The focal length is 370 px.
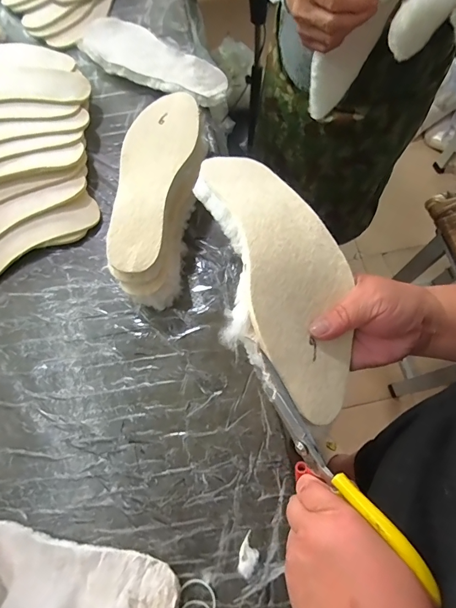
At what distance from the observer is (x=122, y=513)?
1.407 ft

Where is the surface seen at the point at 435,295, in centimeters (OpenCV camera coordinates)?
(17.2, -0.7, 30.8)

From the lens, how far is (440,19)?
1.150ft

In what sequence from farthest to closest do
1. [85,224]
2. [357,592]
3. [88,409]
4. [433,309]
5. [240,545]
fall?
[85,224], [88,409], [240,545], [433,309], [357,592]

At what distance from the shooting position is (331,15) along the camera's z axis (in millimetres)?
404

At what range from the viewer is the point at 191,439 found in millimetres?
452

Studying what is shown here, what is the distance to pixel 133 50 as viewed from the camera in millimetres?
615

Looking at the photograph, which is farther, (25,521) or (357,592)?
(25,521)

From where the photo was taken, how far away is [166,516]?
0.43 m

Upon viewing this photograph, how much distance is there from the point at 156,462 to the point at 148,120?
44.5 centimetres

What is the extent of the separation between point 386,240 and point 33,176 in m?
1.21

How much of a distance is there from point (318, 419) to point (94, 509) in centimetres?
31.2

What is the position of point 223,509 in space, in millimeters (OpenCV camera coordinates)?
(-5, 235, 426)

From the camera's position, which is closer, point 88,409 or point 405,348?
point 405,348

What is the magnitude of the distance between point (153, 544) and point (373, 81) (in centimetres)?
70.9

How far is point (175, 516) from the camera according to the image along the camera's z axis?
1.399 feet

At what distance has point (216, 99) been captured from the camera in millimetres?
600

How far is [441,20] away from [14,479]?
66.5 cm

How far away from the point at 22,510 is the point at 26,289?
0.28 m

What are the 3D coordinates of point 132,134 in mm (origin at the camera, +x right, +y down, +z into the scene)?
(-127, -226, 497)

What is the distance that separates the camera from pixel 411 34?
358 mm

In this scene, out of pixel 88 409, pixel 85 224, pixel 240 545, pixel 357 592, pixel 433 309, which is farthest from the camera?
pixel 85 224
